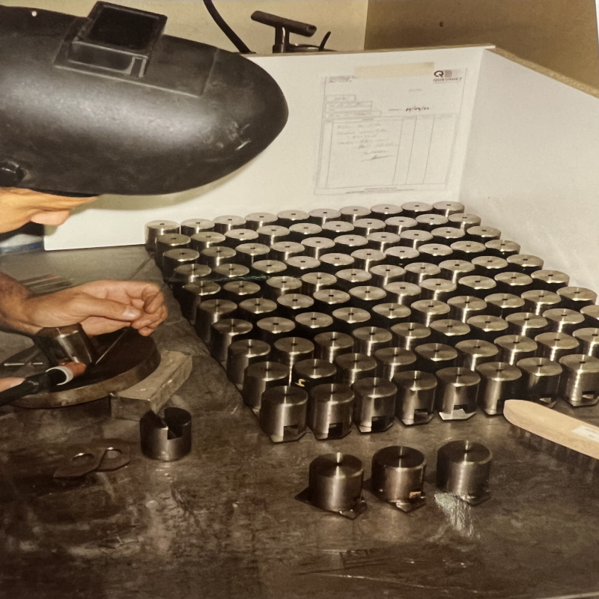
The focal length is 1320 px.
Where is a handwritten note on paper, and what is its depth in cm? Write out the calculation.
Position in the image: (388, 131)
Edges: (319, 161), (461, 101)
Apparent span = √((461 − 319)² + (161 − 101)²) = 154 px
Actual span ≈ 23.0 cm
Depth = focal length × actual span ÷ apparent span = 1320 × 23.0 ÷ 154 = 197.1 cm
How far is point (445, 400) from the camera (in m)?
1.495
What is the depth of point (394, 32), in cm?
223.2
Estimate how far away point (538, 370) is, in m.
1.530
